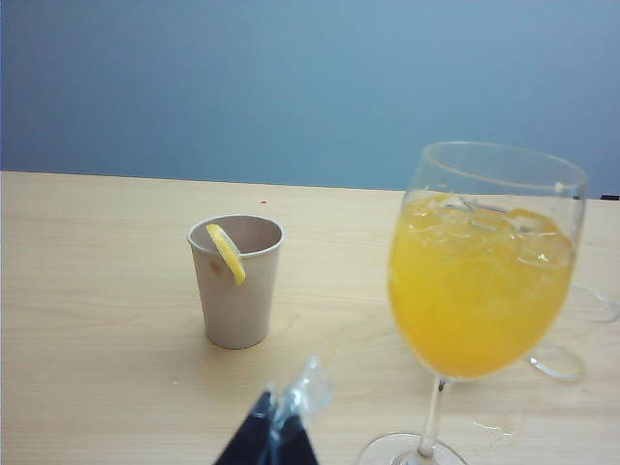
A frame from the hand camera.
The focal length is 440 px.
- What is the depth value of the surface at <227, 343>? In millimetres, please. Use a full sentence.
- The camera is separated from the surface at <227, 343> by 355 millimeters.
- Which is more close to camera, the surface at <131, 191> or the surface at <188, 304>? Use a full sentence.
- Of the surface at <131, 191> and the surface at <188, 304>, nearest the camera position is the surface at <188, 304>.
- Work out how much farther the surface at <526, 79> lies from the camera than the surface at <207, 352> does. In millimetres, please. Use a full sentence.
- The surface at <526, 79> is more remote from the camera than the surface at <207, 352> by 725 millimeters.
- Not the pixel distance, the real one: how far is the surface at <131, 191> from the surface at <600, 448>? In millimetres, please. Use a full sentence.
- The real-world distance between the surface at <131, 191> and the surface at <600, 448> is approximately 633 millimeters.
